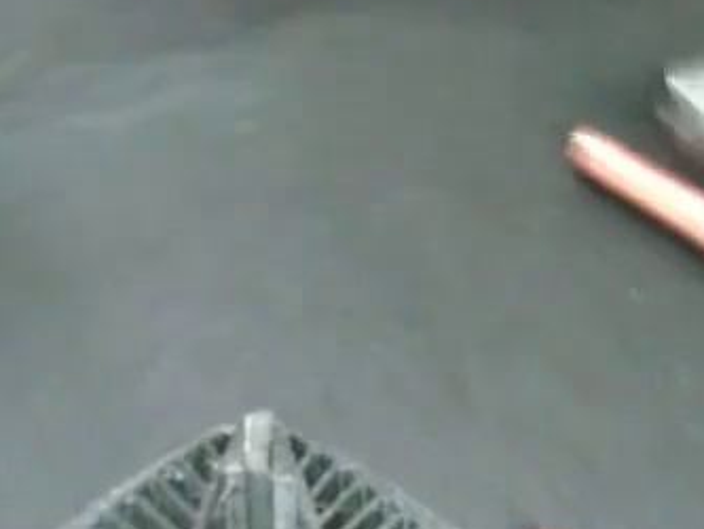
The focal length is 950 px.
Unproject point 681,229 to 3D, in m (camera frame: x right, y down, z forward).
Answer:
(0.066, -0.007, 0.192)

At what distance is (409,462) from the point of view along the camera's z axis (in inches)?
8.21

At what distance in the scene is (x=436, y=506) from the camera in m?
0.21

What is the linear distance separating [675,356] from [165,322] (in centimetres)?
11.0

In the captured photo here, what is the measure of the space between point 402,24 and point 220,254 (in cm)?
6.2

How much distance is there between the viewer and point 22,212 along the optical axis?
213 millimetres

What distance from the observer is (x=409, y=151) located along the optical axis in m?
0.20

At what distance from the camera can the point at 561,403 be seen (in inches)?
7.99

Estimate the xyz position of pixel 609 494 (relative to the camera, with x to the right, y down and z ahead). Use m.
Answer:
(0.056, 0.050, 0.204)

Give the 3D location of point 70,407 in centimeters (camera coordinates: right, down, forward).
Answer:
(-6.4, 3.2, 21.7)

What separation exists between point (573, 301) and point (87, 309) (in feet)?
0.35

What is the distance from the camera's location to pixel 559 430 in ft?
0.67

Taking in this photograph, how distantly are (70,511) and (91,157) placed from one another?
8.1 cm

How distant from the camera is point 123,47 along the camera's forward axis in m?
0.21

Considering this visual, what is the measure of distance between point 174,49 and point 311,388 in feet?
0.26

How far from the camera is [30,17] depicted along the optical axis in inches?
8.22

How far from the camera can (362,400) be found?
20.8 cm

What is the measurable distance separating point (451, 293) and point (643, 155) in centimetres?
4.8
